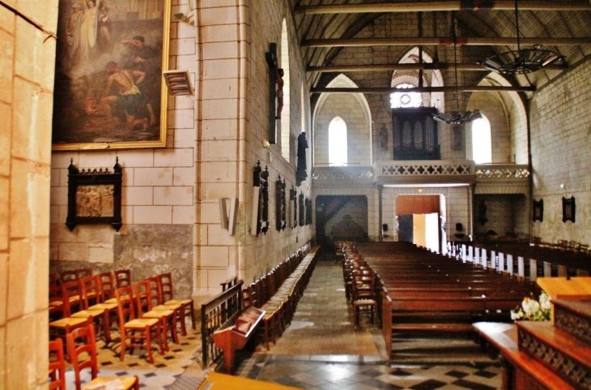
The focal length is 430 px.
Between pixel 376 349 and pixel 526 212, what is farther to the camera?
pixel 526 212

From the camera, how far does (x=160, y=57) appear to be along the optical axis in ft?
24.9

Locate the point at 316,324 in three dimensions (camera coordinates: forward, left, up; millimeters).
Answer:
(6926, -345, -2084)

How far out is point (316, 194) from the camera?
20453 mm

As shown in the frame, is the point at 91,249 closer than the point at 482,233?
Yes

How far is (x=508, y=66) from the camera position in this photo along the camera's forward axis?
32.2ft

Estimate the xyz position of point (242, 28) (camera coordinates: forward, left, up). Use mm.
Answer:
(6832, 841, 2633)

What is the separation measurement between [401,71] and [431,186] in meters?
7.33

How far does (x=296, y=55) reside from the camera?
45.0 feet

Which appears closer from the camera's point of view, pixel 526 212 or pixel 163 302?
pixel 163 302

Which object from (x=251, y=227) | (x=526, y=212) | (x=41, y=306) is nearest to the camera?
(x=41, y=306)

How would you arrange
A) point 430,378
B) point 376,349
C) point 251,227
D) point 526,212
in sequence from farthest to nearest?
1. point 526,212
2. point 251,227
3. point 376,349
4. point 430,378

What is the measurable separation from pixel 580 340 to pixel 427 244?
68.2 ft

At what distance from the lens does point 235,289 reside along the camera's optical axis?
5.87 m

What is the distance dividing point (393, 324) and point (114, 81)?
6237mm

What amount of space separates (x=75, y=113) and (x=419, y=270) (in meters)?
6.91

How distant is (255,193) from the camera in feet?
23.0

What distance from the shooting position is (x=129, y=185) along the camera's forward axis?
756 cm

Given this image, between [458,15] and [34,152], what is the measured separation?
22033mm

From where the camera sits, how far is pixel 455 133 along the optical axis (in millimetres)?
20531

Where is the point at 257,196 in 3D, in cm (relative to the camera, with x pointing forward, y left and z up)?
(703, 63, -3)

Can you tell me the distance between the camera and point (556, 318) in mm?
2781

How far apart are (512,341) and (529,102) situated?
20.6 metres
